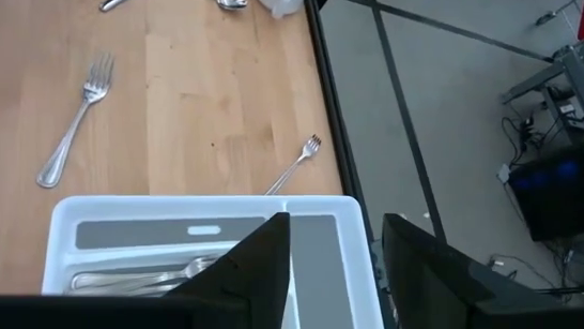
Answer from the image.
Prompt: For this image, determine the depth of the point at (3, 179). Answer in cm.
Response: 39 cm.

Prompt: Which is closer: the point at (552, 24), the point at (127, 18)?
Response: The point at (127, 18).

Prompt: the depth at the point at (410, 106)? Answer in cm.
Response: 209 cm.

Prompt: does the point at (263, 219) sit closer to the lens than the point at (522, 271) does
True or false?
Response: True.

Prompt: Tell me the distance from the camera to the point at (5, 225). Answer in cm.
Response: 38 cm.

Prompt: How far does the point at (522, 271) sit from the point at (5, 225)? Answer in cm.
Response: 237 cm.

